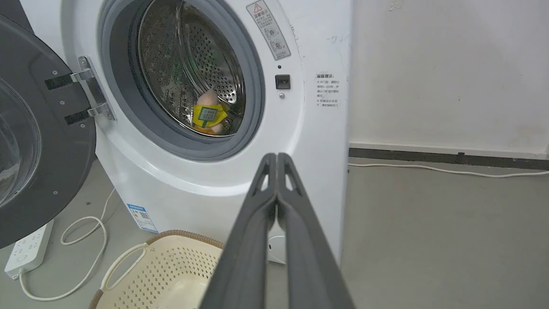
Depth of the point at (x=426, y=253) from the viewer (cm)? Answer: 60.3 cm
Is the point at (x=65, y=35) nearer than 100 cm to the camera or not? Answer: Yes
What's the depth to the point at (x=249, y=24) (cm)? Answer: 32.0 cm
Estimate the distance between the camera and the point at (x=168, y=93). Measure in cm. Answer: 57.7 cm
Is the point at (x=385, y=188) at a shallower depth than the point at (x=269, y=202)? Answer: No
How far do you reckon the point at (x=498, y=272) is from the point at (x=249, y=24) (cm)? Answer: 76.0 cm
